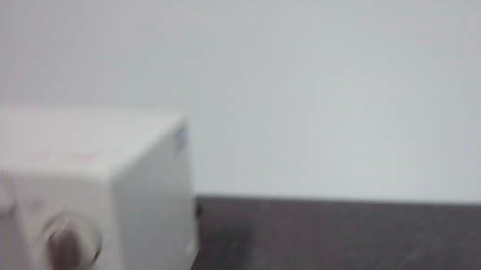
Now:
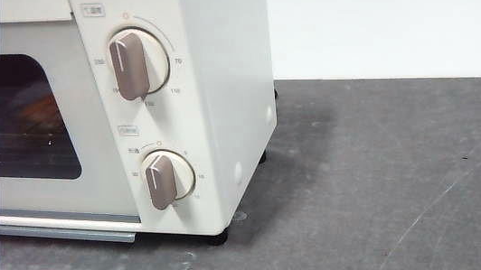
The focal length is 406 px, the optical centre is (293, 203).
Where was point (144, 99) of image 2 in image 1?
[73, 269]
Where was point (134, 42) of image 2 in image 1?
[70, 230]
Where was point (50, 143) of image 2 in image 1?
out of view
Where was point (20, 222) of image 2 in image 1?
out of view
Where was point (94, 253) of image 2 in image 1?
out of view
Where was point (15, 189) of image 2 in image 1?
out of view
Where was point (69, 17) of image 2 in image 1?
[12, 206]
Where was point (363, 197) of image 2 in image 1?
out of view
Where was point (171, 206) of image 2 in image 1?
out of view
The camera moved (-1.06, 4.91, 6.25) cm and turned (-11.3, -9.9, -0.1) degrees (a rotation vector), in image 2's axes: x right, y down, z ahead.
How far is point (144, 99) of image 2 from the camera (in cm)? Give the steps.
In image 1: (73, 269)
Lens distortion: small
Corrected for the turn = (73, 269) rotated by (11.3, 9.9, 0.1) degrees = (159, 186)
Disparity in y = 186 - 99 = 87 px
Pixels from centre = 186 - 203 = -17 px
Depth = (focal length · move down - pixels from centre · move ahead) / disparity = (406 · 4.91 - (-17) · 6.25) / 87 = (1993.46 - (-106.25)) / 87 = 2099.71 / 87 = 24.1 cm
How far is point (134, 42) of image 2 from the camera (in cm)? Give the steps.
In image 1: (70, 230)
Lens distortion: small
Corrected for the turn = (70, 230) rotated by (11.3, 9.9, 0.1) degrees = (153, 150)
Disparity in y = 150 - 42 = 108 px
Pixels from centre = 150 - 203 = -53 px
Depth = (focal length · move down - pixels from centre · move ahead) / disparity = (406 · 4.91 - (-53) · 6.25) / 108 = (1993.46 - (-331.25)) / 108 = 2324.71 / 108 = 21.5 cm
